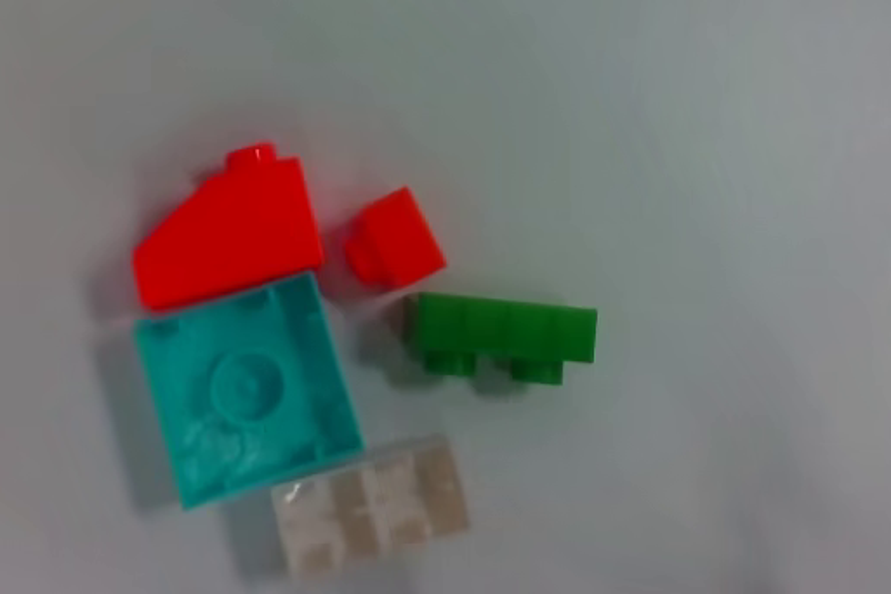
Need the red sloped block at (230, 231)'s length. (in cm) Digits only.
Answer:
3.1
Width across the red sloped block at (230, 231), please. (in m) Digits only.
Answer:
0.020
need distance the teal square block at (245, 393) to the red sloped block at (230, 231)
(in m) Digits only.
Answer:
0.028
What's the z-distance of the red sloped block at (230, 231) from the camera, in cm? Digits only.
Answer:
18.1
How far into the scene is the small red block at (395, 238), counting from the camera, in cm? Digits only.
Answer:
18.4
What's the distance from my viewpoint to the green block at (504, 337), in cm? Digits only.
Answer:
18.4
